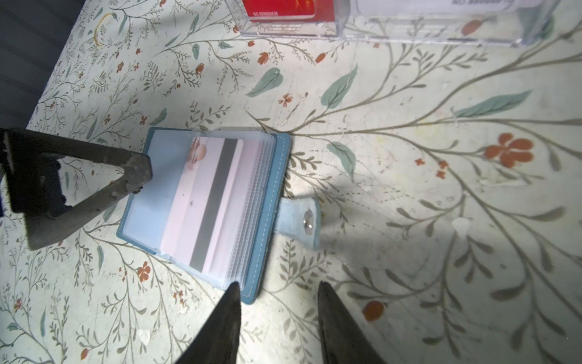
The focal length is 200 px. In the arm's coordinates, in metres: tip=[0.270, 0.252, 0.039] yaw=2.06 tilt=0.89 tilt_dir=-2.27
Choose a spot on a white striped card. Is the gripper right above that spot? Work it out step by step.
White striped card: pixel (208, 202)
Going straight down, the gripper lands at: (297, 286)
Error right in the image: about -0.062 m
Error up in the image: about 0.050 m
Image right, in the arm's axes = (cos(yaw), sin(yaw)) = (cos(2.06), sin(2.06)) = (-0.470, 0.883)
Image up, in the arm's axes = (-sin(yaw), cos(yaw)) = (-0.883, -0.470)
Move = error right * image right + error up * image up = -0.062 * (-0.470, 0.883) + 0.050 * (-0.883, -0.470) = (-0.015, -0.078) m
Target = tip + move = (0.270, 0.252) + (-0.015, -0.078) = (0.255, 0.174) m
Distance to move = sqrt((-0.015)^2 + (-0.078)^2) = 0.079 m
Lined up (within 0.02 m)? 0.079 >= 0.02, so no
